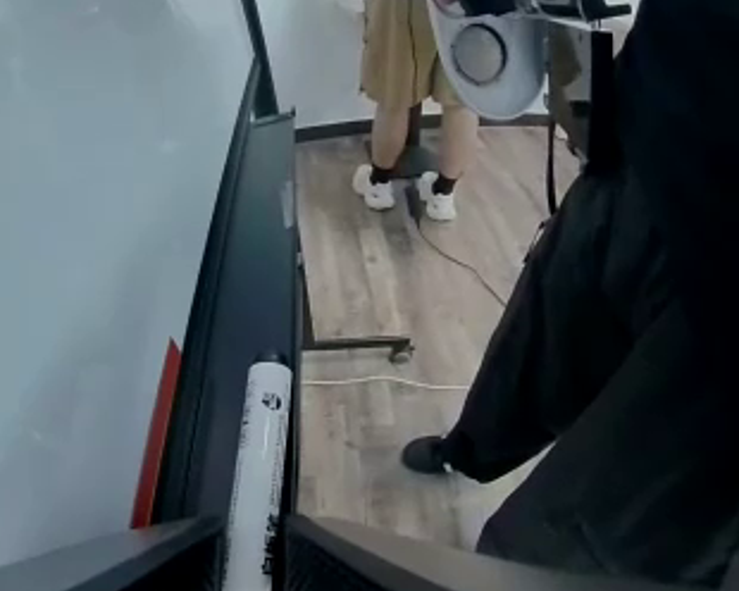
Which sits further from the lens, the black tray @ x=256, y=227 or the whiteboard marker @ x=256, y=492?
the black tray
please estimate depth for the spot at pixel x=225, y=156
253 millimeters
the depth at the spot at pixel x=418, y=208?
1444 millimeters
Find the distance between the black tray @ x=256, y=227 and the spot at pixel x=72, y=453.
160 millimeters
